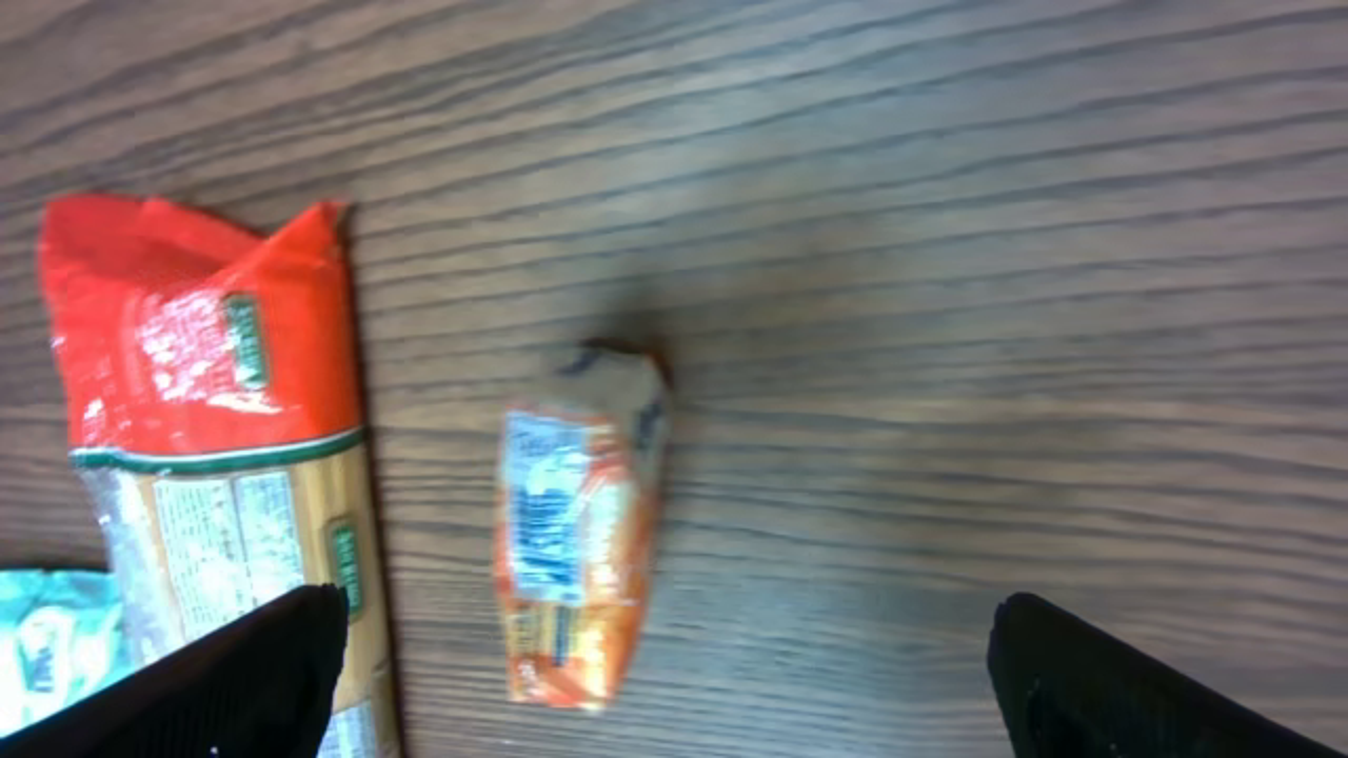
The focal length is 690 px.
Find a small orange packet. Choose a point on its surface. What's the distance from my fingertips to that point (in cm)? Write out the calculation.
Where the fingertips would meet: at (666, 626), depth: about 9.5 cm
Small orange packet: at (586, 428), depth: about 14.0 cm
Ahead = object depth - fingertip depth = 14.0 - 9.5 = 4.5 cm
Right of the fingertips: about -1.6 cm
Down from the fingertips: about -2.4 cm
Total distance = sqrt(ahead^2 + right^2 + down^2) = sqrt(4.5^2 + (-1.6)^2 + (-2.4)^2) = 5.3 cm
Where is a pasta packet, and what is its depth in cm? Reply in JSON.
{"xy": [203, 337], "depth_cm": 16.9}
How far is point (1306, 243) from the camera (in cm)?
15.6
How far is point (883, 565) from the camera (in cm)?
19.0
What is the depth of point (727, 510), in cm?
19.4
